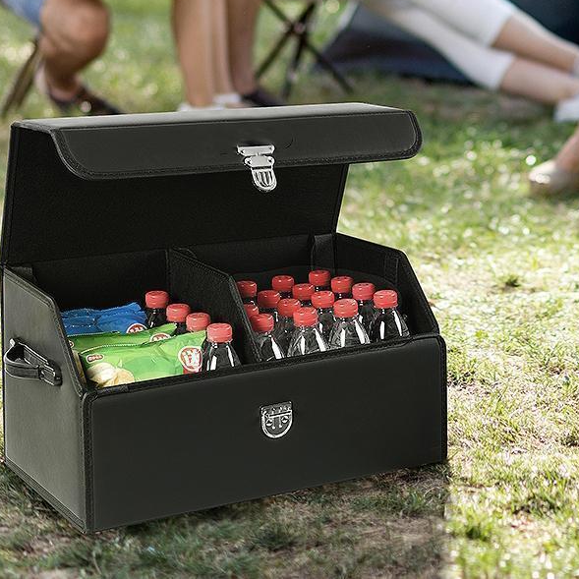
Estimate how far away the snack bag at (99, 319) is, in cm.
284.9
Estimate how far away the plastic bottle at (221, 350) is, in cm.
274.8
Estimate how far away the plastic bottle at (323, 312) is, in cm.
285.9
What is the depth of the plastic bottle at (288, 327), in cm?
285.5
